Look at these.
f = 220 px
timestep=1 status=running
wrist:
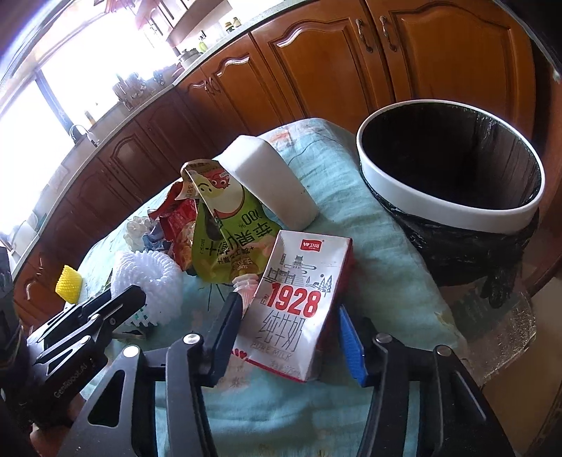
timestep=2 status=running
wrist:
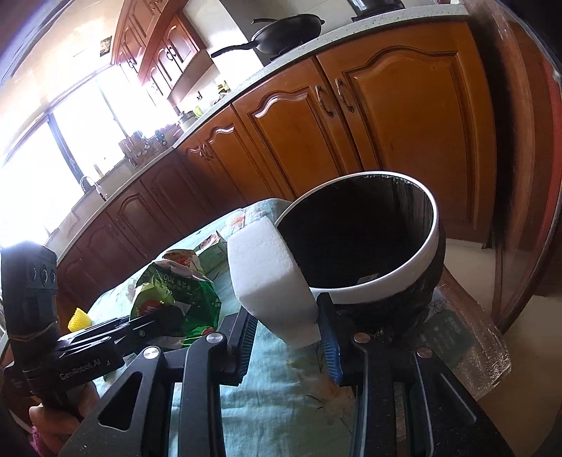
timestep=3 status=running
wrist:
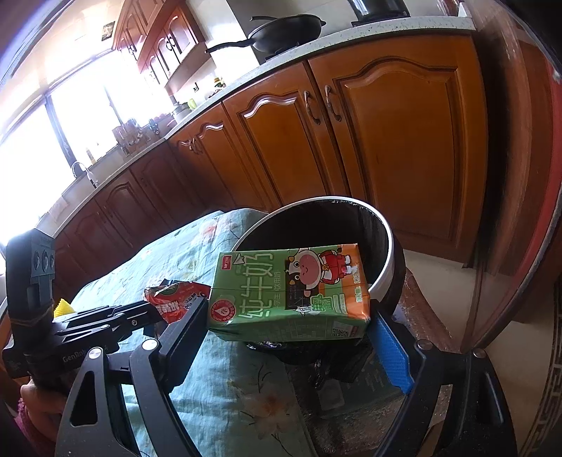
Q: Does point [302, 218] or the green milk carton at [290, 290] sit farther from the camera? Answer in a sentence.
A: Point [302, 218] is more distant.
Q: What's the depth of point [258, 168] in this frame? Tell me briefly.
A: Estimated at 92.9 cm.
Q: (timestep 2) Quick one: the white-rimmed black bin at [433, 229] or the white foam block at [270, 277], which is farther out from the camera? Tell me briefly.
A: the white-rimmed black bin
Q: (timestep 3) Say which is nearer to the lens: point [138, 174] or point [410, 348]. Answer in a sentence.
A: Point [410, 348] is nearer the lens.
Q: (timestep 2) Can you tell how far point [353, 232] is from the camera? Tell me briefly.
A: Approximately 32.9 cm.
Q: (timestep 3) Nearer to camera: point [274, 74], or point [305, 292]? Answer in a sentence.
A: I'd say point [305, 292].
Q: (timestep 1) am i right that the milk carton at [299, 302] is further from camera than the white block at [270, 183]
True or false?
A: False.
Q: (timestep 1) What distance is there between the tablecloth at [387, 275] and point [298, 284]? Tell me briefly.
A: Best guess: 5.7 cm.
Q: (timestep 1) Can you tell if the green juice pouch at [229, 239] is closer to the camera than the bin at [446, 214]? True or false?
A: False.
